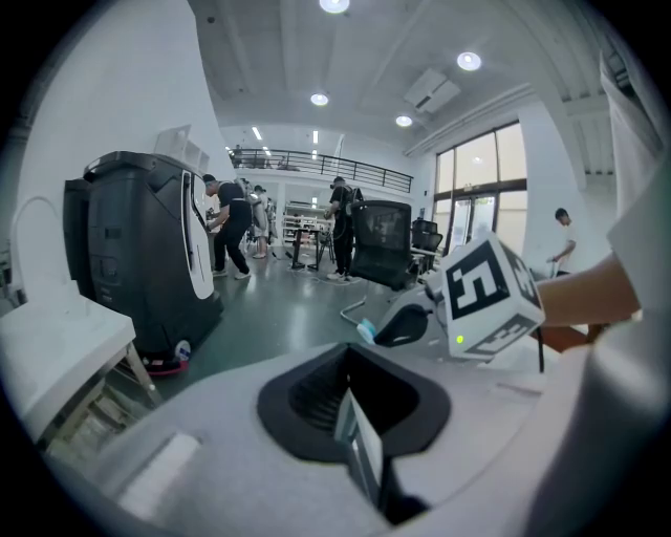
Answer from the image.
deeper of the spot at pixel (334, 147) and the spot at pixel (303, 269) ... the spot at pixel (334, 147)
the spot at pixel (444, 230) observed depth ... 16.0 feet
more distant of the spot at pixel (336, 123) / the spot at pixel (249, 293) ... the spot at pixel (336, 123)
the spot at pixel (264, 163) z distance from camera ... 15.5 feet
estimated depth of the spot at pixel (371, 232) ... 3.8 feet
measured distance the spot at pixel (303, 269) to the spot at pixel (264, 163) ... 15.3 feet
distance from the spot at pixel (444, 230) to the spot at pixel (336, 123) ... 17.8 feet
